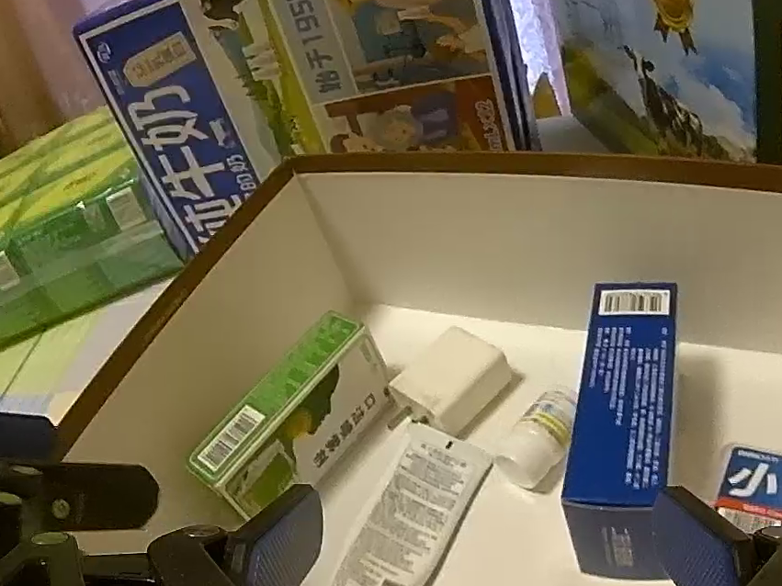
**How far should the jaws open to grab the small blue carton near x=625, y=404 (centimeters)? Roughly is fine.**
4 cm.

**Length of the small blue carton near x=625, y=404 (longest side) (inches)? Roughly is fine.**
5 in.

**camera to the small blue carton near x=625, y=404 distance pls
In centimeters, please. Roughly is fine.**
27 cm.

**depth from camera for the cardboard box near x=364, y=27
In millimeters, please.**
375 mm.

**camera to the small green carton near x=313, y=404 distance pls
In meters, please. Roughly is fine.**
0.33 m.

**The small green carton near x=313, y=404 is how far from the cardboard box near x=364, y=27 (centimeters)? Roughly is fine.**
22 cm.

